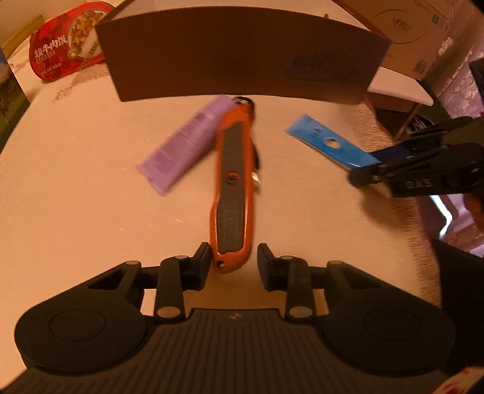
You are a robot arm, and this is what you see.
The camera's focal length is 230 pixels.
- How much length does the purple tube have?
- around 11.2cm
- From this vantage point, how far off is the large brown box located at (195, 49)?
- around 20.4cm
